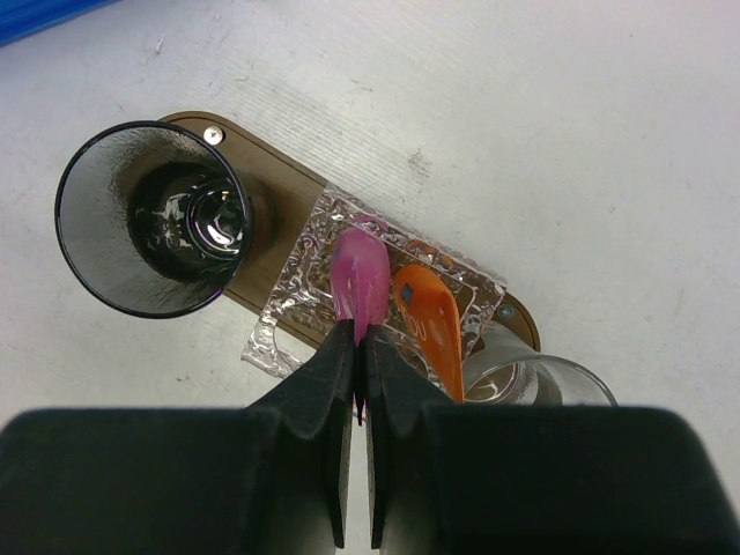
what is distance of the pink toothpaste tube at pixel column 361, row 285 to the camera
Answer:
around 15.4 cm
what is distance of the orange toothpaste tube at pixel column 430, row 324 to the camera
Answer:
around 18.2 cm
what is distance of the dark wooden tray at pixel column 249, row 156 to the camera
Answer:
around 29.1 cm
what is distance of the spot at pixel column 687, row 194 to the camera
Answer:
around 31.9 cm
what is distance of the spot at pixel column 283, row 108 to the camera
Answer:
around 31.2 cm
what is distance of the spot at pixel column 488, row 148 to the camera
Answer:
around 31.5 cm
